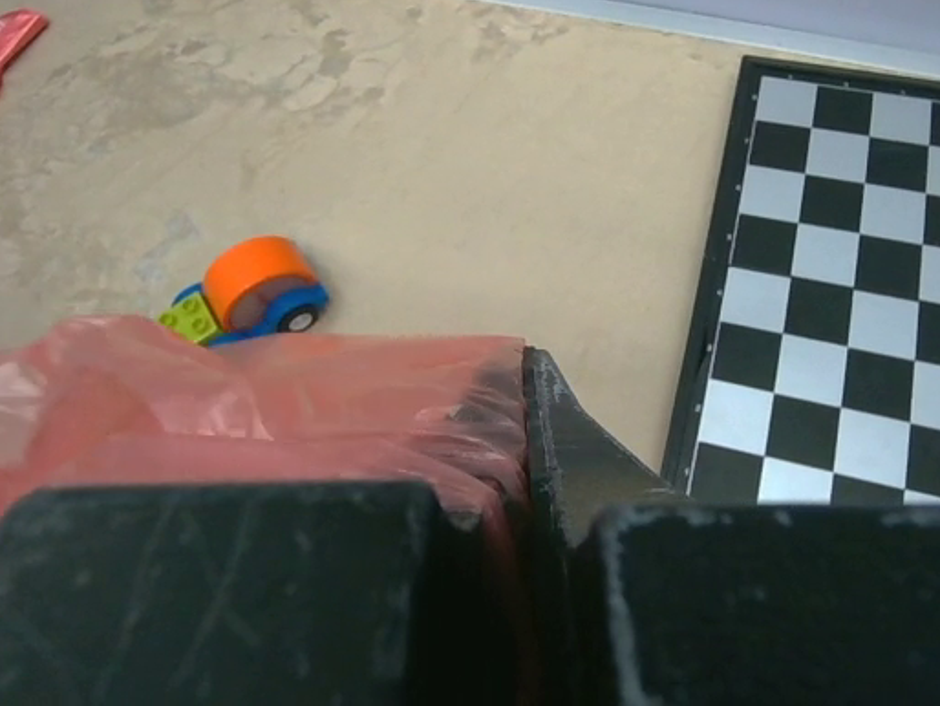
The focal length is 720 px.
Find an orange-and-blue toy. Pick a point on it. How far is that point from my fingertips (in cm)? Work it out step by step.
Where the fingertips would meet: at (523, 365), depth ≈ 14.9 cm
Orange-and-blue toy: at (262, 289), depth ≈ 43.1 cm
Forward = object depth - fingertip depth = 43.1 - 14.9 = 28.2 cm
Right of the fingertips ≈ -15.9 cm
Down from the fingertips ≈ -1.1 cm
Straight-line distance = √(forward² + right² + down²) = √(28.2² + (-15.9)² + (-1.1)²) = 32.4 cm
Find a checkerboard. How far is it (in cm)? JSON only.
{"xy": [895, 331], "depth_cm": 40.3}
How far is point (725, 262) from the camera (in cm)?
43.3
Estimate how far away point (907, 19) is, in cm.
49.9
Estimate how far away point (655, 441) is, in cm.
41.5
